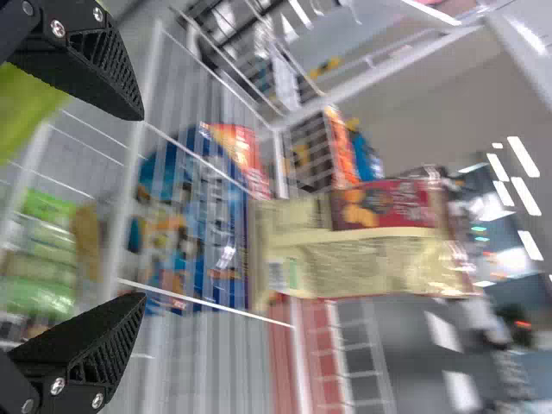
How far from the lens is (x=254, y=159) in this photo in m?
0.518

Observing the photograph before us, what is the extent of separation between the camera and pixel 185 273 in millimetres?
432

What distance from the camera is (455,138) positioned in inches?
84.60

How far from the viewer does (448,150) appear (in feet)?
7.334

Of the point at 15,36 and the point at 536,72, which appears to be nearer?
the point at 15,36

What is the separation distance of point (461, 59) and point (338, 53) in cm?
89.0

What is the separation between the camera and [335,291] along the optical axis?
1.147 ft

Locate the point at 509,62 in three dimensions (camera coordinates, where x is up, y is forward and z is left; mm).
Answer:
(723, 1702, -1160)

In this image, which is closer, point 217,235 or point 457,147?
point 217,235

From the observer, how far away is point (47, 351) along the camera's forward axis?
106 millimetres

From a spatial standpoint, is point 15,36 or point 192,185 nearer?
point 15,36

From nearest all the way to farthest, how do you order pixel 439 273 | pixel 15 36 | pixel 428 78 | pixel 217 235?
1. pixel 15 36
2. pixel 439 273
3. pixel 217 235
4. pixel 428 78

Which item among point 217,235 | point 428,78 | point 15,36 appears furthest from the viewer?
point 428,78

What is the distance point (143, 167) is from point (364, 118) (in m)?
1.724

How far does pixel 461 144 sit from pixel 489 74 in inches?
20.96

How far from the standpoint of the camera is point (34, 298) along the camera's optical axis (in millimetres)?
632

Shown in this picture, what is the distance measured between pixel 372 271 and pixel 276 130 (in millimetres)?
329

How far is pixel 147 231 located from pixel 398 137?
195.1 centimetres

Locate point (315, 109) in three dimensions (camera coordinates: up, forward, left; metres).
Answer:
(0.161, 0.568, -0.059)

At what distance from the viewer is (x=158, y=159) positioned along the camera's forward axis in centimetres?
49.7

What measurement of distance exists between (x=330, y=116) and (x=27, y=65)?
1520 millimetres

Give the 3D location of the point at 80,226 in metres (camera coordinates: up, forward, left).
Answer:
(-0.032, 0.496, 0.292)

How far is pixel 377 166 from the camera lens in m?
1.838
